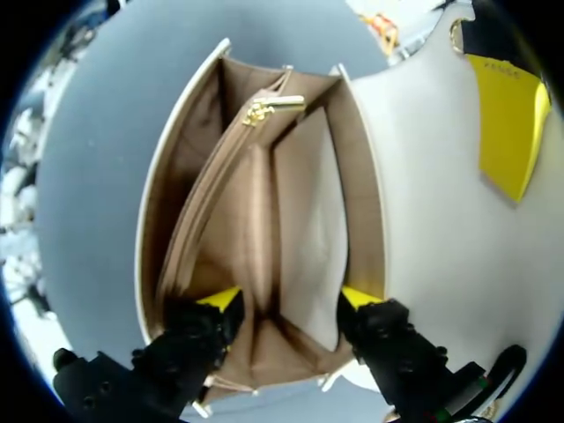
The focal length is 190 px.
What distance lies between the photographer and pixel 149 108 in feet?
0.431

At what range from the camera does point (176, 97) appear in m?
0.144

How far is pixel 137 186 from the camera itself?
133mm

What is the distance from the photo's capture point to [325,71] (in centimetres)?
22.2

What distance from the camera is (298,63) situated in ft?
0.667

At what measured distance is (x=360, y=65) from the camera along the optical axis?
10.24 inches

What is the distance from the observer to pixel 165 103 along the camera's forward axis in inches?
5.46

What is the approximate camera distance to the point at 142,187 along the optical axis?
135 millimetres

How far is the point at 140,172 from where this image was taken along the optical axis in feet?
0.438
